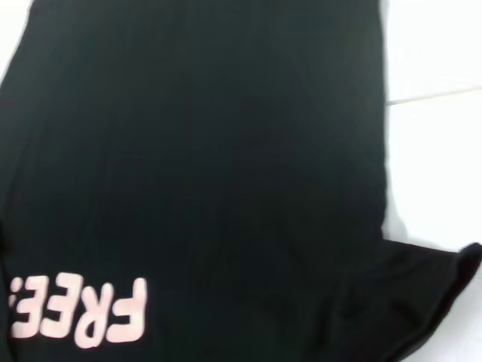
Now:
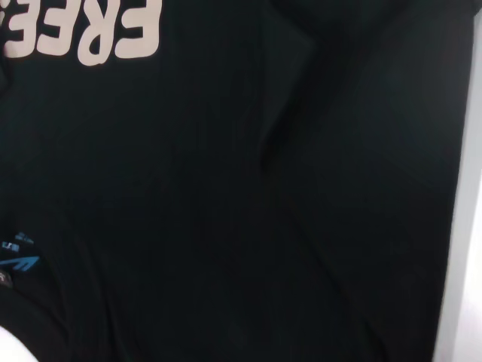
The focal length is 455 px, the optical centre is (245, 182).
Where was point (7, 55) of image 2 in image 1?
[12, 336]
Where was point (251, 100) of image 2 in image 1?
out of view
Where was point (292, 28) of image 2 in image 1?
[253, 321]
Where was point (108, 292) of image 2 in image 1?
out of view
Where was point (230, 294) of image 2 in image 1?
out of view
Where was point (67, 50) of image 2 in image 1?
[66, 333]
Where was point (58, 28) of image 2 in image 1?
[58, 312]
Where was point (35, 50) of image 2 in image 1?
[37, 332]
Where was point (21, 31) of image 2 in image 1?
[26, 313]
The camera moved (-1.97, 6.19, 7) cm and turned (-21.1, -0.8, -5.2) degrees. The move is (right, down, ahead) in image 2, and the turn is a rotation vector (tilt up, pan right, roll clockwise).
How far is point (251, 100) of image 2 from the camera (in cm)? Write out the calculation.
In image 1: out of view, so can't triangulate
Depth by eye ≈ 25.8 cm
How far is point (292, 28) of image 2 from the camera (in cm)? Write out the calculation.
In image 1: (253, 321)
Lens distortion: small
Without the rotation = (253, 321) rotated by (21.1, 0.8, 5.2) degrees = (254, 150)
Shift in y = 150 − 28 = 122 px
Pixels from centre = 150 − 182 = -32 px
Depth = (focal length × move down − pixels from centre × move ahead) / shift = (455 × 6.19 − (-32) × 7) / 122 = (2816.45 − (-224)) / 122 = 3040.45 / 122 = 24.9 cm
